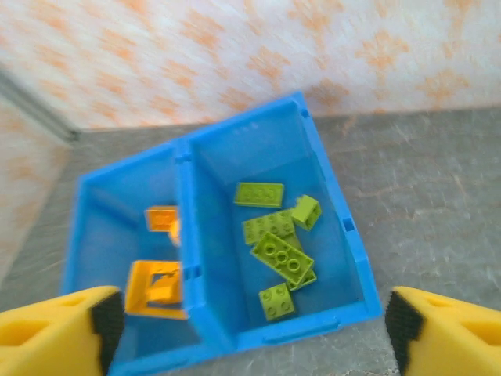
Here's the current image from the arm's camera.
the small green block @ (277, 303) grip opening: 3.1 centimeters
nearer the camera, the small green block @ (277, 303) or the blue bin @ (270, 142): The small green block
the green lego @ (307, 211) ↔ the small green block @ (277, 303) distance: 10.7 centimeters
